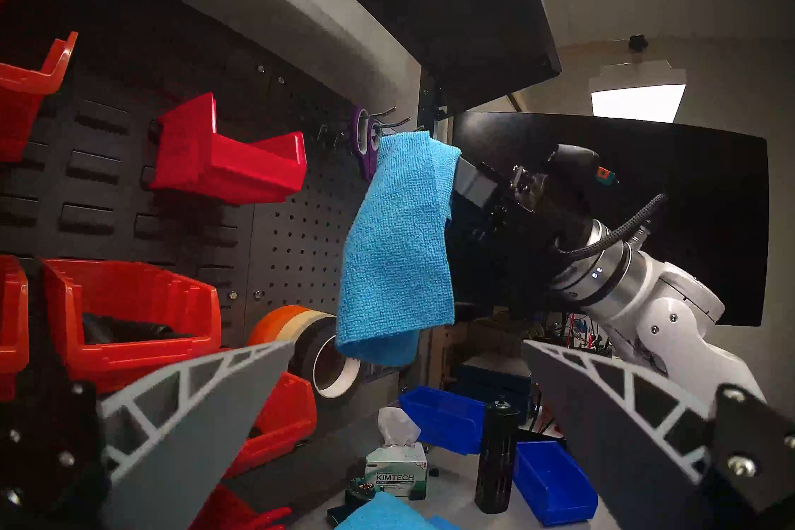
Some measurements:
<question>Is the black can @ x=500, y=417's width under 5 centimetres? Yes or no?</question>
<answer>No.</answer>
